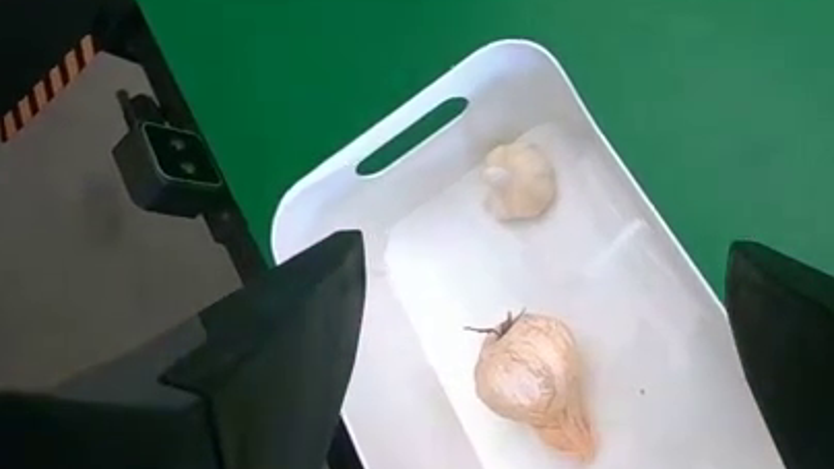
how much distance between gripper fingers and the garlic bulb seen at (531, 362)
Tell me briefly.
Estimated at 170 millimeters.

What's the camera's distance to the whitish rectangular bin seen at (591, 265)? Tell me briefly.
Roughly 307 millimeters.

teleop check: sideways distance from claw to the whitish rectangular bin? Tell me briefly.
36 millimeters right, more or less.

